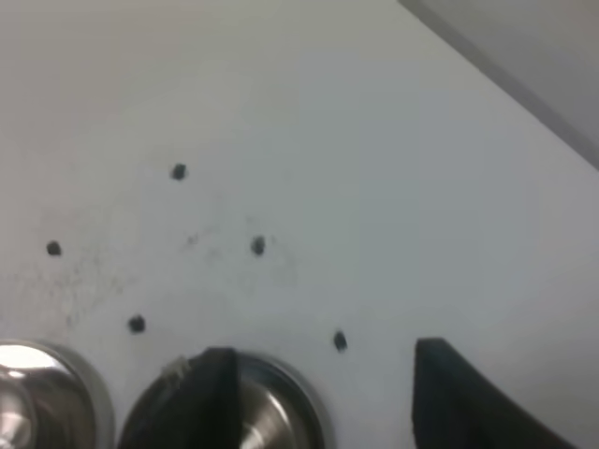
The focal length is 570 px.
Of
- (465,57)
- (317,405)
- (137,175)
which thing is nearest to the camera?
(317,405)

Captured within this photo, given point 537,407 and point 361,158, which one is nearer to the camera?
point 537,407

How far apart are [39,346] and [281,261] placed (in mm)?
126

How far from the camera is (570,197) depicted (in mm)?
348

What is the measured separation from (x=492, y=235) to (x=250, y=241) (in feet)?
0.459

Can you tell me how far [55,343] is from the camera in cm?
28.3

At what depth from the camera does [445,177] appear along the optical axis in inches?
13.70

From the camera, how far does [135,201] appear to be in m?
0.323

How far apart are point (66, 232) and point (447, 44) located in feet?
0.917

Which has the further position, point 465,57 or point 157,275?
point 465,57

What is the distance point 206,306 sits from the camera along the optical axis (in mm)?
298

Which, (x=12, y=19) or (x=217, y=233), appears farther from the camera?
(x=12, y=19)

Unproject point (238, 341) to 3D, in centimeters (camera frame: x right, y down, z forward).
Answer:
(-3.2, 5.9, 29.0)

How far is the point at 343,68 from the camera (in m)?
0.383

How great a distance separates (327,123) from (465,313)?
14.3 cm

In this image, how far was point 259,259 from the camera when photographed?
0.312m

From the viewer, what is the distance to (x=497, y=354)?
298 millimetres

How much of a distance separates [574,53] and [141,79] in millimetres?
278

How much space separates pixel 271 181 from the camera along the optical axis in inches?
13.27

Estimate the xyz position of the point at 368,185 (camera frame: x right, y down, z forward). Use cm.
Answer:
(4.0, -2.4, 34.1)

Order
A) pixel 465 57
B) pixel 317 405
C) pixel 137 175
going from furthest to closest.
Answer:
pixel 465 57 → pixel 137 175 → pixel 317 405

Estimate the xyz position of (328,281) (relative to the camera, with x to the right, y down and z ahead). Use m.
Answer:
(0.015, 0.030, 0.310)

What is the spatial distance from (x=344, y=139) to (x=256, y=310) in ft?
0.407
